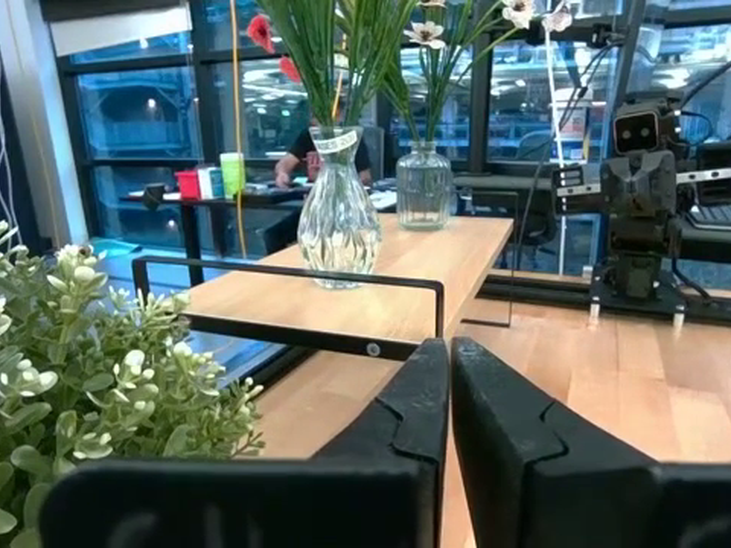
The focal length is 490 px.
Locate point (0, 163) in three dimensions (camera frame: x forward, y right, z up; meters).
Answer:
(3.565, -2.559, 0.775)

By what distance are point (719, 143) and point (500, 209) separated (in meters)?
0.568

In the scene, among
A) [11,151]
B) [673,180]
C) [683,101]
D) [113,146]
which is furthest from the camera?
[113,146]

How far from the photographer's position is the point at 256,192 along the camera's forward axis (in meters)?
2.391

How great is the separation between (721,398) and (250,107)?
352.2 cm

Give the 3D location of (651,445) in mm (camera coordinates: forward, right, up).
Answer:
(408, 246, -147)

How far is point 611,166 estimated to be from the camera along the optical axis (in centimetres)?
51.4

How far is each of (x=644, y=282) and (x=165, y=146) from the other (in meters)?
3.942

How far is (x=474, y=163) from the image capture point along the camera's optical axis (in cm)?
116.5

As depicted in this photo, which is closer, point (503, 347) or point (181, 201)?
point (503, 347)

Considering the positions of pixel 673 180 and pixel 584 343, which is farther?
pixel 584 343

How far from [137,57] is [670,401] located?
168.16 inches

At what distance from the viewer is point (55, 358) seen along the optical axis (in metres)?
0.155

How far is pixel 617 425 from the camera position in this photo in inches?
17.19

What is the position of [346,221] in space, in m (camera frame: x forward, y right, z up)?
(0.346, -0.013, 0.037)

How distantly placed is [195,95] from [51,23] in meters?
1.351

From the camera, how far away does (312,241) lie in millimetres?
356

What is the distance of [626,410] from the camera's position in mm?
461

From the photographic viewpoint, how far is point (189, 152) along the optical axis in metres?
3.877

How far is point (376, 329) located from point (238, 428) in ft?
0.342

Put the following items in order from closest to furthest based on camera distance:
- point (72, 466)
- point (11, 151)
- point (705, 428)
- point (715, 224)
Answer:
point (72, 466), point (705, 428), point (715, 224), point (11, 151)

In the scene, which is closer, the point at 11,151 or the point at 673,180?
the point at 673,180

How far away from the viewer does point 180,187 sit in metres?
2.500
